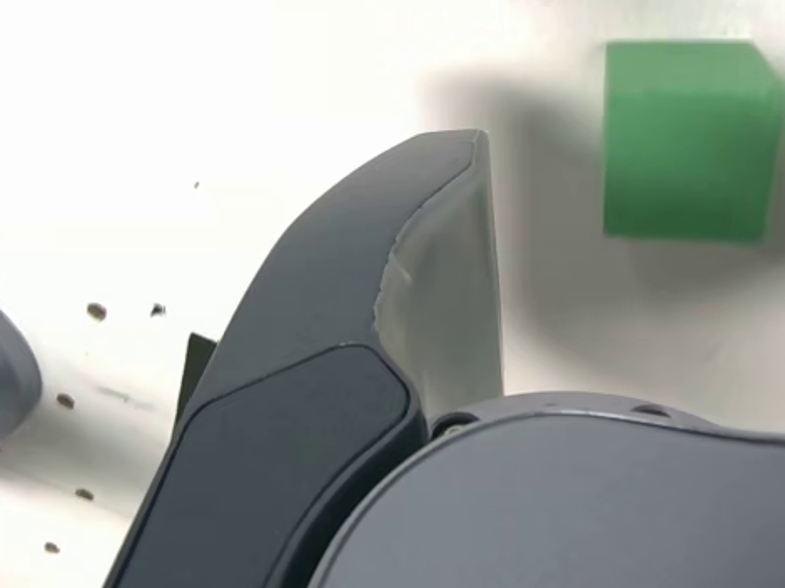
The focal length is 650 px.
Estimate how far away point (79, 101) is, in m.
0.222
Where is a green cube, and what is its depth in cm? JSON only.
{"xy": [688, 142], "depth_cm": 15.3}
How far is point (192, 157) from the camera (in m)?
0.226
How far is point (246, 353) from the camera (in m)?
0.075
